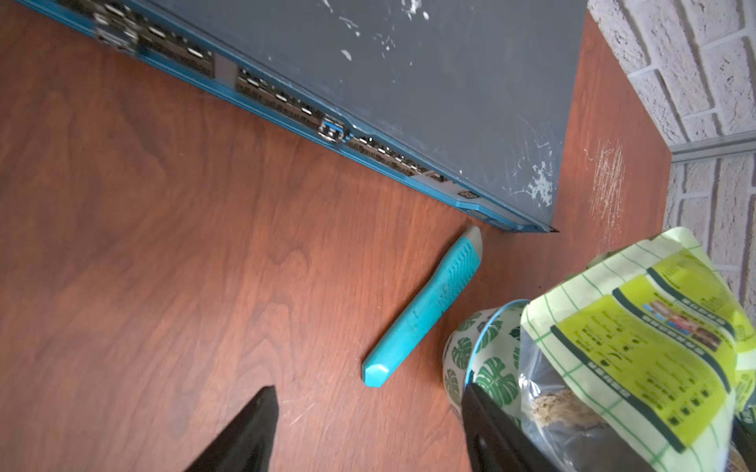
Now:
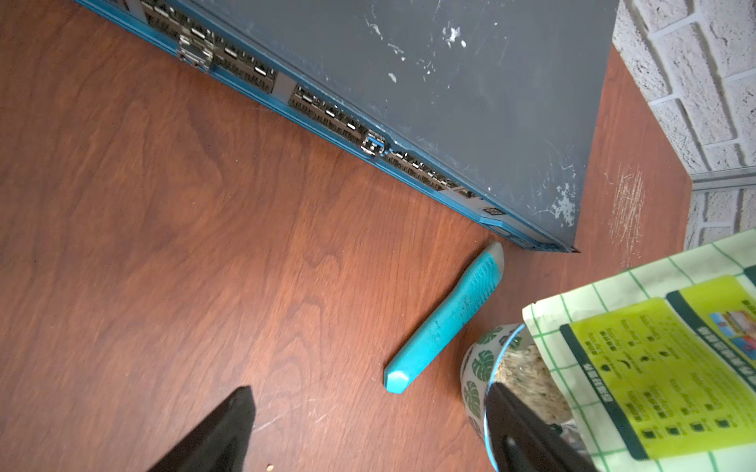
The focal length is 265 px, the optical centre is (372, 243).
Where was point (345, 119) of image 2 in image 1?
[299, 103]
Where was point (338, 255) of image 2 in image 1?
[305, 250]
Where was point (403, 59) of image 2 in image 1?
[358, 34]
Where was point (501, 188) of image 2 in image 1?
[473, 170]
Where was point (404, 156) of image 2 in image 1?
[368, 141]
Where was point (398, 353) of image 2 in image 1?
[376, 347]
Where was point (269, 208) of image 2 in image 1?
[223, 205]
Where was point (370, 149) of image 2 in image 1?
[329, 135]
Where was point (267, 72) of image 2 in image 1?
[203, 54]
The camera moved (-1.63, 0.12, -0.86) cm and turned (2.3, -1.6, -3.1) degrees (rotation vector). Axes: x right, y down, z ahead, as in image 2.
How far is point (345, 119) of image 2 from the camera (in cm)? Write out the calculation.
Same point in image 1: (299, 103)
Lens distortion: small, but non-square pixels can throw off triangulation
Depth by eye ≈ 15.8 cm
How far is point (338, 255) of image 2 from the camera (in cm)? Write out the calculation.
Same point in image 1: (305, 250)
Lens distortion: small
With the camera's turn undone = (305, 250) rotated by (-2.3, 1.6, 3.1) degrees = (312, 257)
Disparity in x = 312 − 338 = -26 px
Pixels from centre = 312 − 372 = -60 px
Depth = (focal length × move right − pixels from centre × move ahead) ÷ disparity = (265 × (-1.63) − (-60) × (-0.86)) ÷ (-26) = (-431.95 − 51.6) ÷ (-26) = -483.55 ÷ (-26) = 18.6 cm
